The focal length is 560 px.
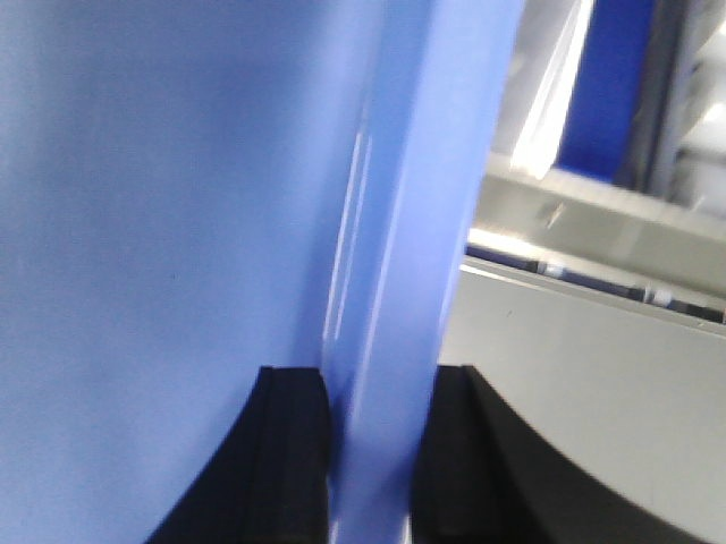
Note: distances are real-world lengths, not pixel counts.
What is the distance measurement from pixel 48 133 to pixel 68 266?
43 mm

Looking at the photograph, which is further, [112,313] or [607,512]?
[112,313]

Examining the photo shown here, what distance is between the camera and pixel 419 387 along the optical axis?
3.54 inches

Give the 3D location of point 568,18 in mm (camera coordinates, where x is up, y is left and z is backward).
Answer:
(98, -86, -236)

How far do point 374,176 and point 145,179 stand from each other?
0.315 feet

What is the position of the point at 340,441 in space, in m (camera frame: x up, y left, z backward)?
(-0.031, 0.004, -0.093)

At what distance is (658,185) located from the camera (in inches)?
9.72

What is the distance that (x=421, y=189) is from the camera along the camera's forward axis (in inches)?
3.48

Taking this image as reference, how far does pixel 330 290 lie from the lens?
18.8 cm

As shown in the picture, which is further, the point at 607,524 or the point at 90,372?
the point at 90,372

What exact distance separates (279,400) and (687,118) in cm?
23.4

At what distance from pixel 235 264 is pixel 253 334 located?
0.96 inches

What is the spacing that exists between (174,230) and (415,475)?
0.419 ft

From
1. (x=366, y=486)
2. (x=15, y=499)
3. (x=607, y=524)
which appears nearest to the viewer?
(x=607, y=524)

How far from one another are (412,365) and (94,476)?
13.9cm

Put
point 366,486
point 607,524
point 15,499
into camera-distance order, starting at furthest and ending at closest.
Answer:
point 15,499 > point 366,486 > point 607,524

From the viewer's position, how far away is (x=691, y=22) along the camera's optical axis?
247mm

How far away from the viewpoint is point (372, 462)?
0.297ft

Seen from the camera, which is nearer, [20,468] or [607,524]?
[607,524]

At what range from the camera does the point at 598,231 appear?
0.239 meters

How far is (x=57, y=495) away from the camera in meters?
0.177

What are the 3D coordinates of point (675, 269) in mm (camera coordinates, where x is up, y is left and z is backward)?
(-7, -139, -251)

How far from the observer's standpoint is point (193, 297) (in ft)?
0.611
